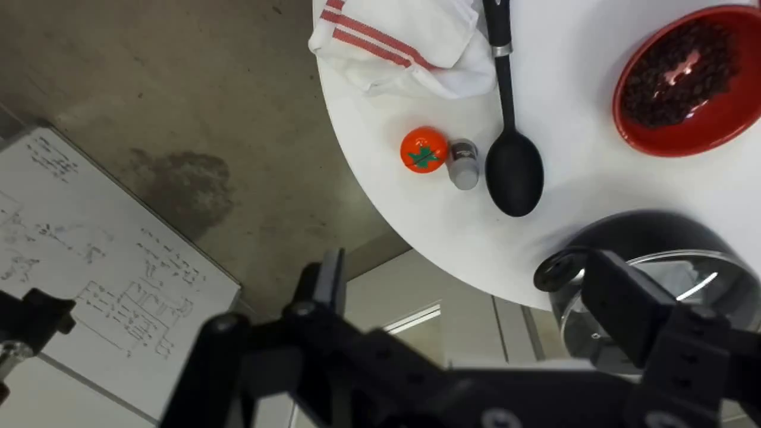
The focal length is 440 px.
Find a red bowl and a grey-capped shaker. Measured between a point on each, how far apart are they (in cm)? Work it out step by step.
Red bowl: at (733, 104), depth ≈ 48.7 cm
Grey-capped shaker: at (463, 165), depth ≈ 52.2 cm
Difference in the image plane ≈ 30.1 cm
Depth difference = 52.2 - 48.7 = 3.5 cm
Straight-line distance = √(difference in the image plane² + depth difference²) = √(30.1² + 3.5²) = 30.3 cm
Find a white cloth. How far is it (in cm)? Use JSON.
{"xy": [409, 41], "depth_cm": 47.9}
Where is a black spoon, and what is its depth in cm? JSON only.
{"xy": [515, 172], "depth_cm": 54.4}
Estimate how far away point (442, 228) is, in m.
0.661
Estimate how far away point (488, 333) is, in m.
1.203
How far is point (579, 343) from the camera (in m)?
0.610
